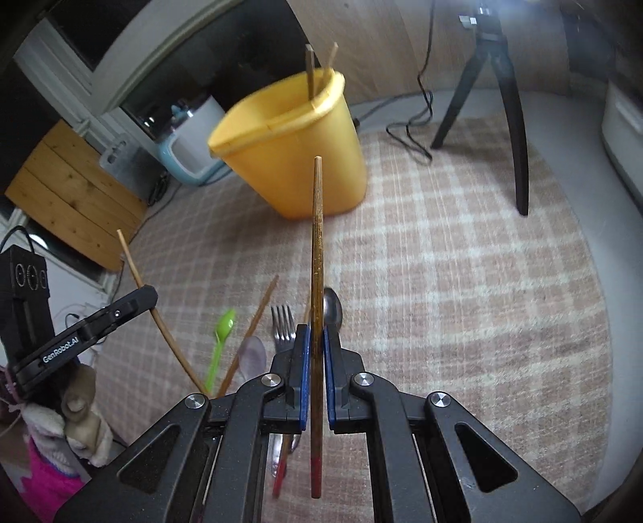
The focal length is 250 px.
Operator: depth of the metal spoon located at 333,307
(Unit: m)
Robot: 0.22
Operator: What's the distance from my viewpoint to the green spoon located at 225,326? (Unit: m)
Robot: 0.27
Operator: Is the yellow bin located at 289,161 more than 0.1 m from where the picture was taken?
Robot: yes
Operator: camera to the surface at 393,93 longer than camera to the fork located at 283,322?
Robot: yes
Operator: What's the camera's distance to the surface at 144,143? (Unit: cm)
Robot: 58
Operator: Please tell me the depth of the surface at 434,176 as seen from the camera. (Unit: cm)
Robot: 26
